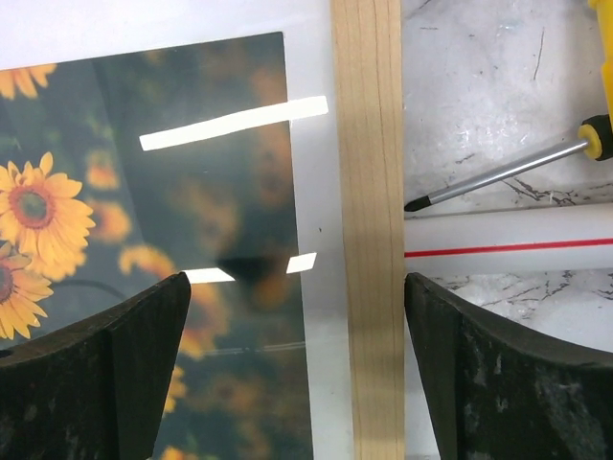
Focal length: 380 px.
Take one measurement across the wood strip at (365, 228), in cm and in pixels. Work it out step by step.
Actual span ~ 2.2 cm
Edge pixels: (344, 229), (402, 228)
Span in pixels = sqrt((402 - 344)**2 + (229 - 228)**2) = 58 px
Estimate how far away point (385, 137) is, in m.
0.13
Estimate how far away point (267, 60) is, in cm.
15.5
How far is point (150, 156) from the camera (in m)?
0.17
